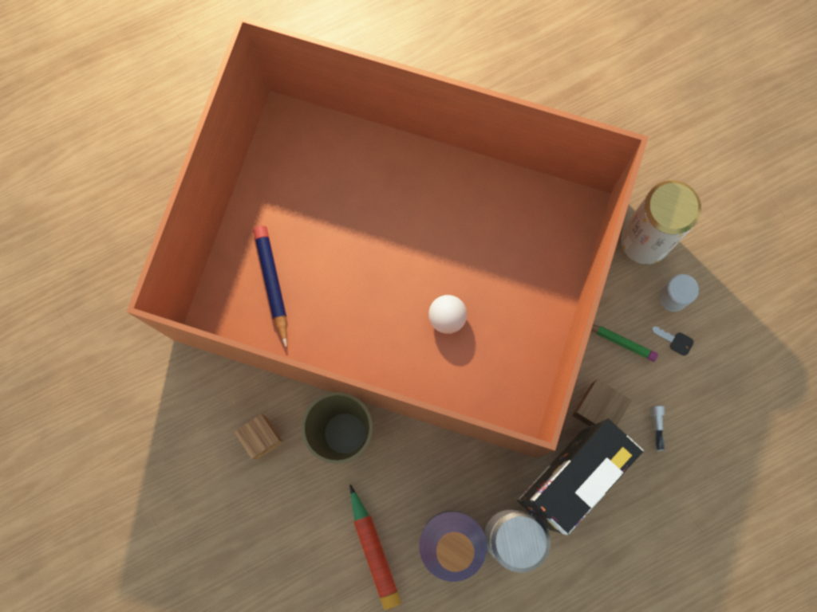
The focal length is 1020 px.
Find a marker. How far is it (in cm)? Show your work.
Pixel: (270, 279)
Endpoints: (259, 226), (285, 345)
Span in pixels = √((285 - 259)² + (345 - 226)²) = 122 px
Actual span ≈ 13.1 cm
Depth = focal length · actual span / span in pixels = 1020 · 13.1 / 122 = 109.5 cm
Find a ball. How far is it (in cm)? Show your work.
Pixel: (447, 314)
Endpoints: (434, 301), (460, 327)
Span in pixels = √((460 - 434)² + (327 - 301)²) = 37 px
Actual span ≈ 3.8 cm
Depth = focal length · actual span / span in pixels = 1020 · 3.8 / 37 = 104.8 cm
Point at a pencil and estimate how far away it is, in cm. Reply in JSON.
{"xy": [625, 343], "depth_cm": 106.0}
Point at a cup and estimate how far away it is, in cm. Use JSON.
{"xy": [337, 427], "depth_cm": 105.6}
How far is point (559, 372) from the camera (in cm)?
102.6
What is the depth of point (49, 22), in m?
1.153
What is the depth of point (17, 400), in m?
1.074
